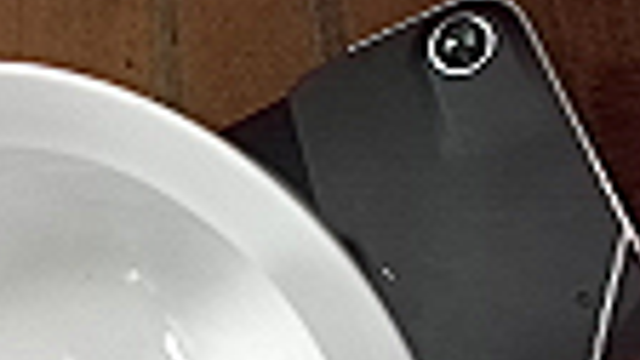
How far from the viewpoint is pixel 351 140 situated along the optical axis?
49.1 centimetres

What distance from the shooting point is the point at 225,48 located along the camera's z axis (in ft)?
2.993

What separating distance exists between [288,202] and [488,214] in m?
0.339

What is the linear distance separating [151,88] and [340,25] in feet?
1.253

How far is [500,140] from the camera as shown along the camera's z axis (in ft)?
1.434

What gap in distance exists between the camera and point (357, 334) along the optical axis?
0.408 feet

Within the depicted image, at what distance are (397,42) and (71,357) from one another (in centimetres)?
41.6

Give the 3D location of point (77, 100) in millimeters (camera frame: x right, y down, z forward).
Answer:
(-60, -20, 124)

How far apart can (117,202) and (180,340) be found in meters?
0.044

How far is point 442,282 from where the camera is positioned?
43.4 cm

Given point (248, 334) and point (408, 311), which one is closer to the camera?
point (248, 334)

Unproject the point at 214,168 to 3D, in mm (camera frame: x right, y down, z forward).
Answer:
(-26, -3, 126)

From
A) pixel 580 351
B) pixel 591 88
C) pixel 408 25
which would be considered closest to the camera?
pixel 580 351

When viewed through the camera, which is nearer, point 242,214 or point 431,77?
point 242,214

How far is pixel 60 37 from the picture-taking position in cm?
108.9

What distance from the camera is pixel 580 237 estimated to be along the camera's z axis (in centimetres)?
40.0

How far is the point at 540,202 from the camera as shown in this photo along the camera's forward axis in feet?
1.366

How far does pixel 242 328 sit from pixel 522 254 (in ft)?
1.060

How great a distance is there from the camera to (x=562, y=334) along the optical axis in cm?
39.0

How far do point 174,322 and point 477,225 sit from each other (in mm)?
332

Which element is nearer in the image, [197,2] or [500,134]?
[500,134]

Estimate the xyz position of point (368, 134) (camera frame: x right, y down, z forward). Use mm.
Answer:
(44, -42, 485)

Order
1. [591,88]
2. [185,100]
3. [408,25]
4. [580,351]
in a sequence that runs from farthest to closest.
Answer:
[185,100]
[591,88]
[408,25]
[580,351]
